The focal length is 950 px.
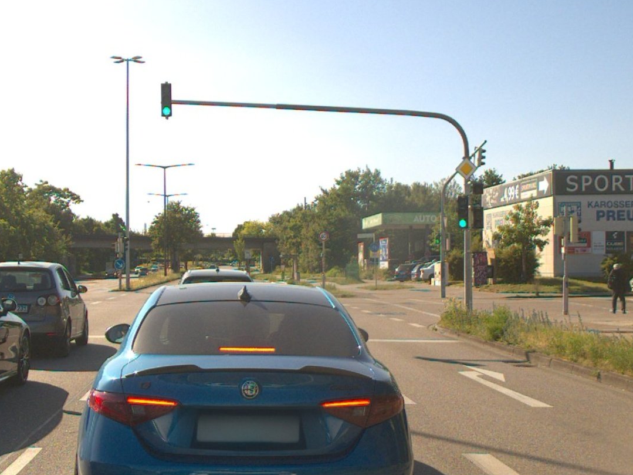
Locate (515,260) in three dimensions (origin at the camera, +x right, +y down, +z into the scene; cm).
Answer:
(1138, 130, 5551)

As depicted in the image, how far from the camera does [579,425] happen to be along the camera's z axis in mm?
9963

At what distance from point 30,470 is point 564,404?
6.74 metres

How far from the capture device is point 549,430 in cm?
947

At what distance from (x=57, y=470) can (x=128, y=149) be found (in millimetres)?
55341

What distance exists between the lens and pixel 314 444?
15.1 ft

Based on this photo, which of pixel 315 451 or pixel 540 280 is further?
pixel 540 280

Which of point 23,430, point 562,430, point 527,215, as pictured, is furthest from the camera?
point 527,215

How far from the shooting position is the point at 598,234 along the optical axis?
2248 inches

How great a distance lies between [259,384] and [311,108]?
20.7 metres

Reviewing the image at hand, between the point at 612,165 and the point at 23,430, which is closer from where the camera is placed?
the point at 23,430

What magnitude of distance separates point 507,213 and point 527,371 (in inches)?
2029

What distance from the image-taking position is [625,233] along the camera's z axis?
57238 millimetres

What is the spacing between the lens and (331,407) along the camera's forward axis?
15.2 ft

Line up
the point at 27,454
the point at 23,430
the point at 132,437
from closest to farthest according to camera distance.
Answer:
the point at 132,437, the point at 27,454, the point at 23,430

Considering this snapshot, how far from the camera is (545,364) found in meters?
16.5

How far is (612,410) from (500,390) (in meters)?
1.87

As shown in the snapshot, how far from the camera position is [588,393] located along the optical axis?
12645mm

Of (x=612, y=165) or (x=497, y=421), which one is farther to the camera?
(x=612, y=165)

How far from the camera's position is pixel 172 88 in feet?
79.4

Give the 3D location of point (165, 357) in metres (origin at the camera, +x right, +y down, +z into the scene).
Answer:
(-0.77, 0.59, 4.80)

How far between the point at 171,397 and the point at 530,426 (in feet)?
20.1

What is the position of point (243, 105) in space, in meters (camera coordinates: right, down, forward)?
(-1.90, -3.27, 24.73)
